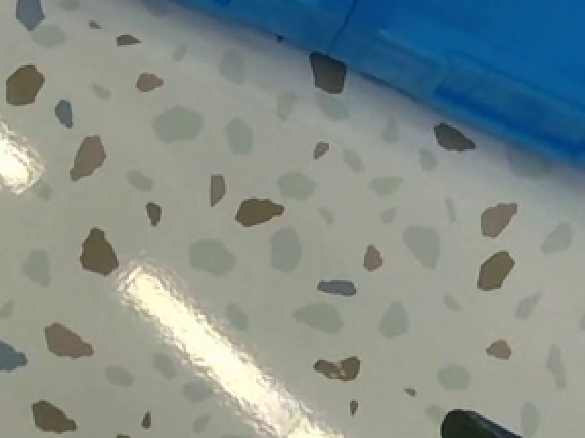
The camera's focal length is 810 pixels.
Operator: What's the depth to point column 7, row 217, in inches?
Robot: 12.7 in
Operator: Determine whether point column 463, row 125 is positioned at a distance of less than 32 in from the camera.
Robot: yep
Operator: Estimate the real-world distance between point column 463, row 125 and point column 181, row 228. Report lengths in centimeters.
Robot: 13.3 cm
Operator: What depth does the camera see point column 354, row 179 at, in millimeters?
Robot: 355 mm
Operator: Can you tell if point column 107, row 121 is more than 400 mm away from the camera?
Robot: nope
